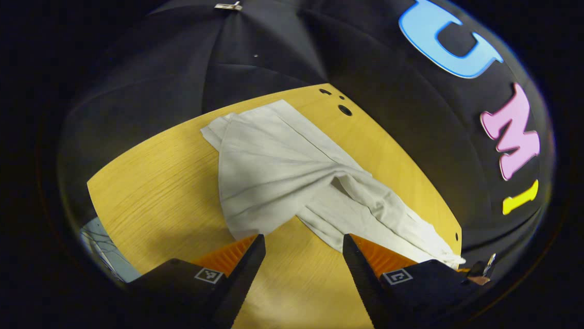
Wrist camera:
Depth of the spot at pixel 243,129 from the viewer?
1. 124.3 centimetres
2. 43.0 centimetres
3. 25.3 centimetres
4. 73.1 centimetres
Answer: 3
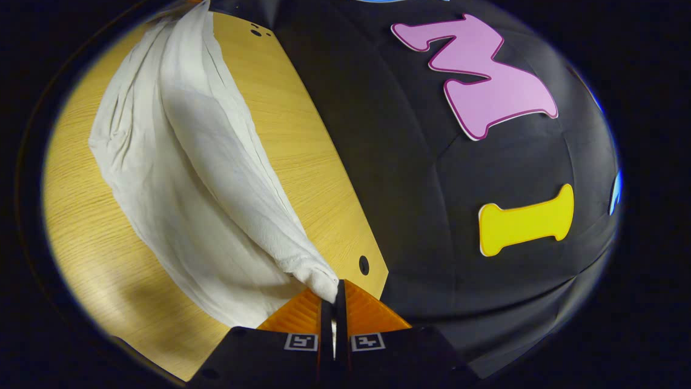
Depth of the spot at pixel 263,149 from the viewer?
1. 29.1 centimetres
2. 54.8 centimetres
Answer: 1
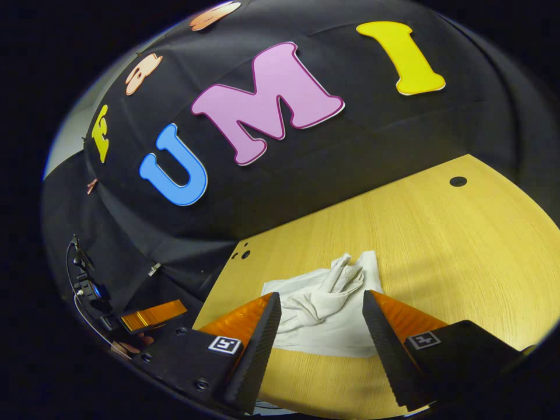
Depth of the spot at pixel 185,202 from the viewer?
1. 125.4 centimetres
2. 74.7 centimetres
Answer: 2
